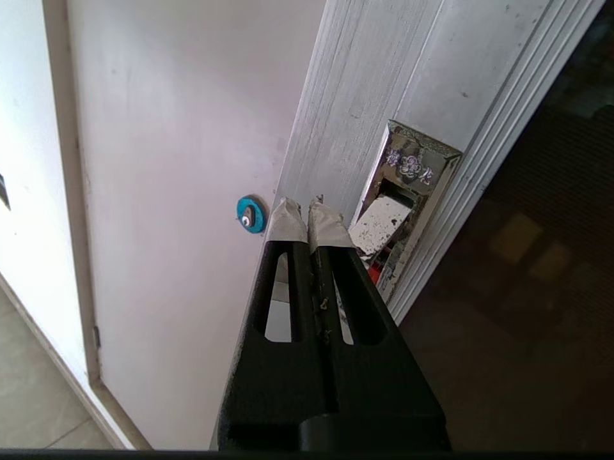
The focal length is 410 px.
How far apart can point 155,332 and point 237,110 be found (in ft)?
1.82

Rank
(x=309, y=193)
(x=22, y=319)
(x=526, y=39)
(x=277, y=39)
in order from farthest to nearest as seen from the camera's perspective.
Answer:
(x=22, y=319)
(x=277, y=39)
(x=309, y=193)
(x=526, y=39)

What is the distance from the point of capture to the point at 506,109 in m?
0.14

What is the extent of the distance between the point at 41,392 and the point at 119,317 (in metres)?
0.56

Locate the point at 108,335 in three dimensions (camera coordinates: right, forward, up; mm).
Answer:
(-529, 1053, -281)

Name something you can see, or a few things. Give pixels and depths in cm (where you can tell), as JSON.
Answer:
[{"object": "door", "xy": [549, 255]}, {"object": "latch", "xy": [396, 211], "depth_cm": 16.2}]

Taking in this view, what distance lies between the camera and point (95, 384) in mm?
1200

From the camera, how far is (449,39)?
14.5cm

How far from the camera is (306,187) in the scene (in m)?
0.20

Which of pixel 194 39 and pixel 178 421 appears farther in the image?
pixel 178 421

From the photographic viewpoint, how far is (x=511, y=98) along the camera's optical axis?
141 mm

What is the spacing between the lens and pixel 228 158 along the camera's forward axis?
0.55m

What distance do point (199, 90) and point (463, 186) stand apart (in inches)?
18.33

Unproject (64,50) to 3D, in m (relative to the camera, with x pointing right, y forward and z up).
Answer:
(-0.455, 0.738, 0.337)

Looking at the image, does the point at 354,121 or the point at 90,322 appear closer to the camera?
the point at 354,121

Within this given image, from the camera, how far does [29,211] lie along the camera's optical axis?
1070 mm

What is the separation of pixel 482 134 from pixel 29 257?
1442 mm

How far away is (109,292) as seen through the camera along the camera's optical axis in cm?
96.9
